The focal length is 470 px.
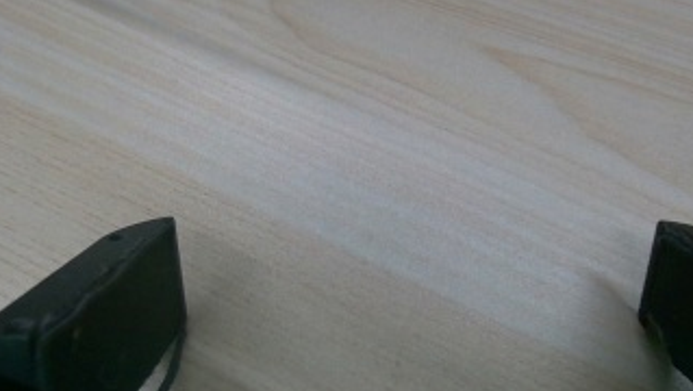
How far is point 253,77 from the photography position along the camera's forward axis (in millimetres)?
128

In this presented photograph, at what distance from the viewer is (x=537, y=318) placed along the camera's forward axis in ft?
0.310

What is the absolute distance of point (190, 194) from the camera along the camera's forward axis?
0.112 metres

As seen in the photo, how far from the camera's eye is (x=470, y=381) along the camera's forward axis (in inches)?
3.53

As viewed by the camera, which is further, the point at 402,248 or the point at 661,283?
the point at 402,248

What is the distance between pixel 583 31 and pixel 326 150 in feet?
0.268

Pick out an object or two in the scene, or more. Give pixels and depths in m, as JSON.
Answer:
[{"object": "pale wooden table", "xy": [398, 120], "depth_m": 0.119}]

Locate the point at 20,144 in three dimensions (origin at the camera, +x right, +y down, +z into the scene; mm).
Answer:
(-81, -13, 121)

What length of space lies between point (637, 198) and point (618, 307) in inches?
1.09

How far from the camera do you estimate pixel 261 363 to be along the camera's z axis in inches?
3.67

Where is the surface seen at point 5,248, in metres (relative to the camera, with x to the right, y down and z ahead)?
(-0.076, 0.012, 0.108)

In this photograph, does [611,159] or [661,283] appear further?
[611,159]

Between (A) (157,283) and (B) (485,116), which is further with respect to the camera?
(B) (485,116)

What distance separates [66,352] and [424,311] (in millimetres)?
63

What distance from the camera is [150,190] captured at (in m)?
0.113

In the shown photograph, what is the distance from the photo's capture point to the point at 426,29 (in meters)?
0.133

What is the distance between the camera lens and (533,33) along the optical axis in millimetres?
131

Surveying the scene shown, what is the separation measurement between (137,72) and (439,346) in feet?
0.343
